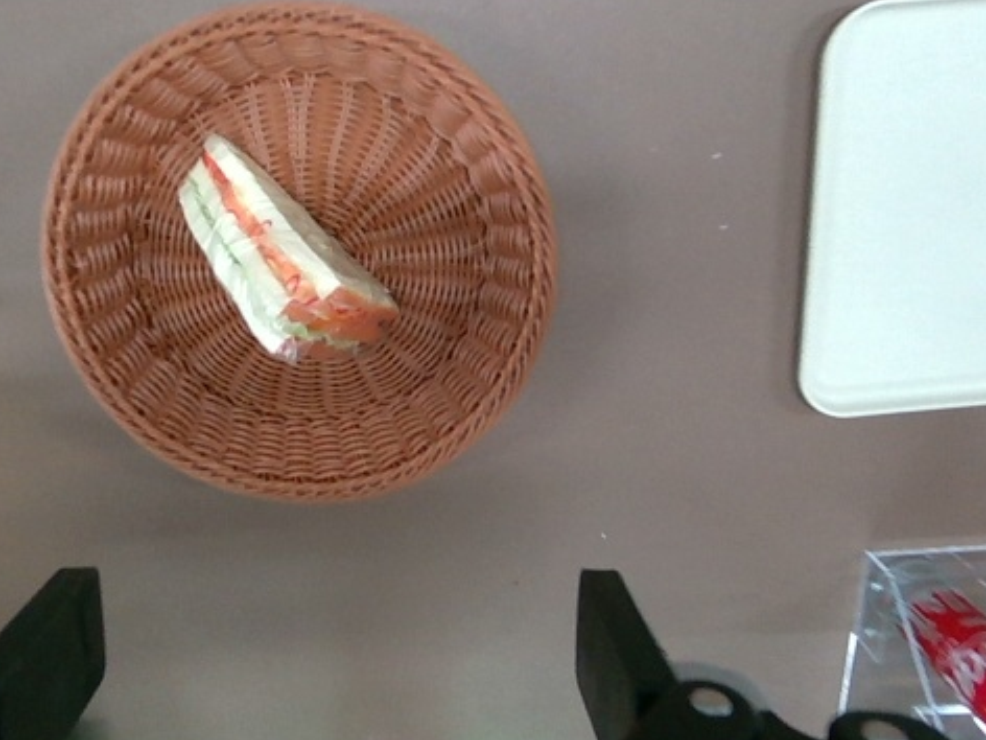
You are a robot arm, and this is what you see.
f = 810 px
Up or down, going by the wrist camera, to point the end effector at the round brown wicker basket seen at (347, 103)?
Answer:
Move the hand up.
Up or down, going by the wrist camera, to point the end effector at the sandwich seen at (306, 299)?
Answer:
Move the hand up.
lateral delta fingertips to the sandwich seen at (306, 299)
(Unit: cm)
Answer:
3.6 cm to the left, approximately.
